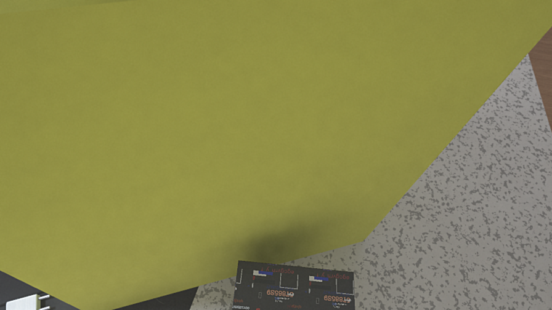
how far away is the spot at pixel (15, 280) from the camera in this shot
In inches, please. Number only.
24.9

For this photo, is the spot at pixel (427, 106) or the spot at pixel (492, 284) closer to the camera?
spot at pixel (427, 106)

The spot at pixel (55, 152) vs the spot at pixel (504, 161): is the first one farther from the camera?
no

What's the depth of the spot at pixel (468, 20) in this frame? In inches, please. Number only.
10.3

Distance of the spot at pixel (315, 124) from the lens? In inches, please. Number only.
12.5

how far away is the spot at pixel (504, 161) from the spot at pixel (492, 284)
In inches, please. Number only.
11.9

